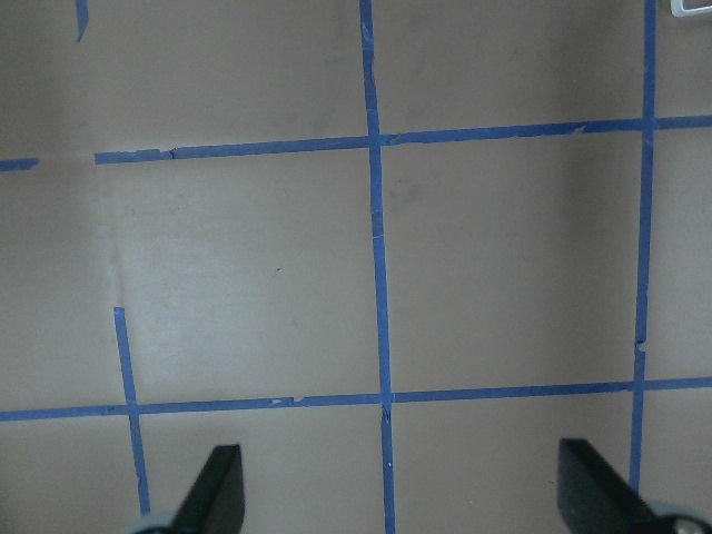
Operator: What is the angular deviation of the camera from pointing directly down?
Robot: 10°
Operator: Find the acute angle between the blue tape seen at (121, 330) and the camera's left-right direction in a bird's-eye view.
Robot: 87°
